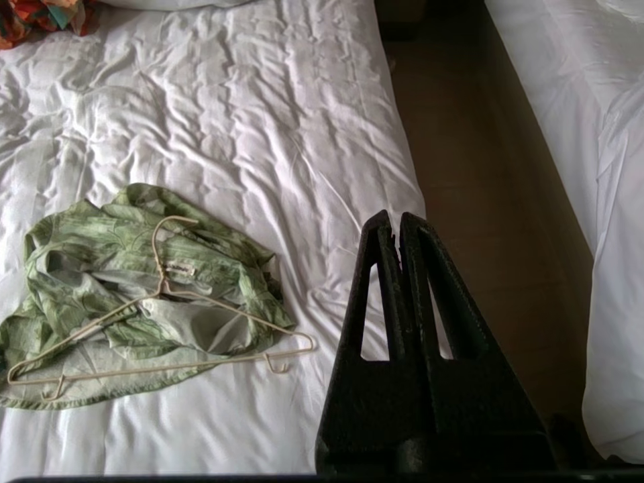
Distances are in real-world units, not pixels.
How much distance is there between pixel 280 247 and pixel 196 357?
0.211 metres

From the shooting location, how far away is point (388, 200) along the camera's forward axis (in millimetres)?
789

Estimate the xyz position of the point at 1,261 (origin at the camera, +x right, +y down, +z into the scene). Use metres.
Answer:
(-0.491, 0.032, 0.713)

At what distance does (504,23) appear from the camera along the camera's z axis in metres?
1.400

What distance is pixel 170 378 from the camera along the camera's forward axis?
63.0 cm

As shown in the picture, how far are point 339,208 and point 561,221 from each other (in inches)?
38.08

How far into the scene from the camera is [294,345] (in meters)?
0.656

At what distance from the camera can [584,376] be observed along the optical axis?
121.4cm

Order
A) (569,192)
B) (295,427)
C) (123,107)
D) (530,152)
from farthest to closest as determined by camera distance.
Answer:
1. (530,152)
2. (569,192)
3. (123,107)
4. (295,427)

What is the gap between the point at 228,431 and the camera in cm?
59.8

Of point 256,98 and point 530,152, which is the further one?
point 530,152

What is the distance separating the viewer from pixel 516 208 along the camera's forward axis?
1557 mm

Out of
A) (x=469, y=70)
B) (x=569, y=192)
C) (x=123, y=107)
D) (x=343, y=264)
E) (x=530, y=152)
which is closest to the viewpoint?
(x=343, y=264)

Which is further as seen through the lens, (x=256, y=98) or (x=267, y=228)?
(x=256, y=98)

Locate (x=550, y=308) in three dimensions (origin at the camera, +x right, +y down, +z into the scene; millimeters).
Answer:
(750, 220, 1349)

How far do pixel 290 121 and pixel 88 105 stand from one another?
0.380 meters

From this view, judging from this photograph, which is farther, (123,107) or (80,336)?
(123,107)

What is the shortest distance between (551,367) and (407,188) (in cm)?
84.6

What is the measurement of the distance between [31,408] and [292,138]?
0.584m

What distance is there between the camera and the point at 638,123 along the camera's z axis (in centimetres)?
91.5

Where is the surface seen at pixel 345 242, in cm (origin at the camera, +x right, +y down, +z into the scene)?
(4.2, 0.2, 74.2)

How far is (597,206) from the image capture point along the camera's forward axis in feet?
3.323

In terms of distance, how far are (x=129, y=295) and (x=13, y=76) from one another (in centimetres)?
56.5
